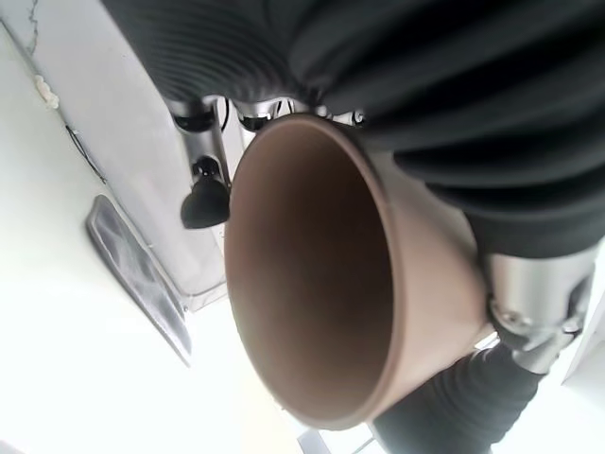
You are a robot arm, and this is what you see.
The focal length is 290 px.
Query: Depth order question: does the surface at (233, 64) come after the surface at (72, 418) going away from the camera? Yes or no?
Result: no
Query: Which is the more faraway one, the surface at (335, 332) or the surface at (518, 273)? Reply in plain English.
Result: Measured from the camera, the farther of the surface at (335, 332) and the surface at (518, 273) is the surface at (335, 332).
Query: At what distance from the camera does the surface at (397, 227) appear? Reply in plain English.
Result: In this image, the depth of the surface at (397, 227) is roughly 78 millimeters.
